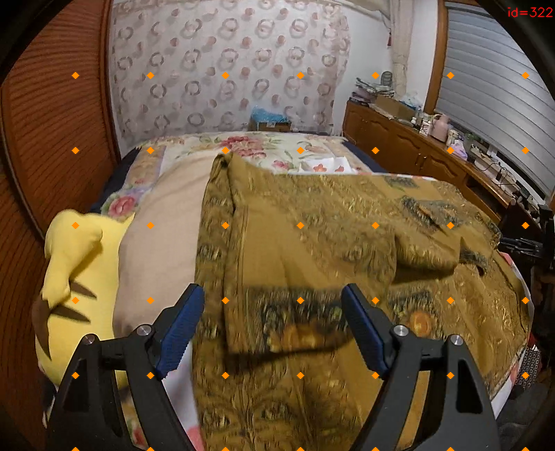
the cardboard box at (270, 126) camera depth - 1.68 m
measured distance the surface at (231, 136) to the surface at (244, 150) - 0.25 m
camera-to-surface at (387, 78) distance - 1.55 m
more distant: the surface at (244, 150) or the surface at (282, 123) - the surface at (282, 123)
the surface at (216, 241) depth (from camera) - 0.18 m
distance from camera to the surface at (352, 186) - 0.33 m
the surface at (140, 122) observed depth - 1.48 m
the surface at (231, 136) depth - 1.23 m
